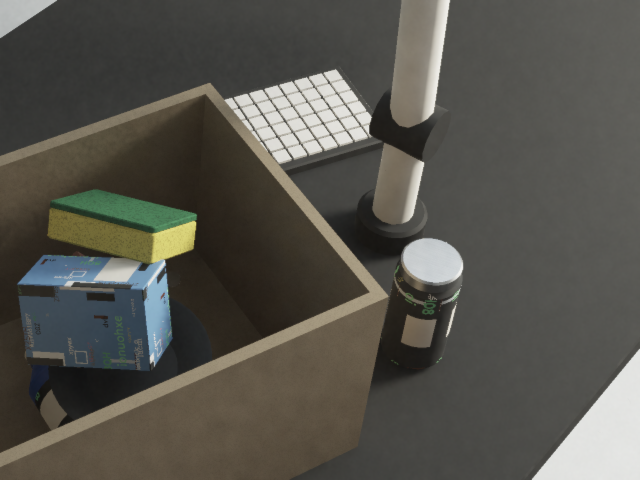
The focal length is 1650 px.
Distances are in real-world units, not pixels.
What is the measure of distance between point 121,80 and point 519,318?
1.754 feet

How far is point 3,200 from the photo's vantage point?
1488 millimetres

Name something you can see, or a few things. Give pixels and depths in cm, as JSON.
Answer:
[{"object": "jar", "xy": [422, 303], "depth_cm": 155.1}, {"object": "sponge", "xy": [122, 226], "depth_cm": 142.2}]

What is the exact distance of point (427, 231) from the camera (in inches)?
69.30

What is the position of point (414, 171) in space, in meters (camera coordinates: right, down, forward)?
(0.095, -0.069, 1.661)

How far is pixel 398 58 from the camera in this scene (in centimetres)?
154.8

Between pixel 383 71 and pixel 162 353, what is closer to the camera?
pixel 162 353

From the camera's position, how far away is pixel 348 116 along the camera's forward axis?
184.7 cm

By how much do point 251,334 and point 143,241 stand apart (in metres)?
0.255

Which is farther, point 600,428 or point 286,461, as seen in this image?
point 600,428

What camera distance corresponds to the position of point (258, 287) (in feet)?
5.247

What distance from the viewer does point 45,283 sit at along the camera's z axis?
1392 millimetres

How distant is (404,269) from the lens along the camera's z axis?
1544 mm

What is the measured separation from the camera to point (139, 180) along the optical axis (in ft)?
5.178

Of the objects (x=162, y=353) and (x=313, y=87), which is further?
(x=313, y=87)

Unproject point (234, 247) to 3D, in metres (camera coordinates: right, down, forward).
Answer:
(-0.084, 0.007, 1.615)

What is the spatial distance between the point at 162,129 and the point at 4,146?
303 millimetres

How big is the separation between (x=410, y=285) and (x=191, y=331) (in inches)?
8.46
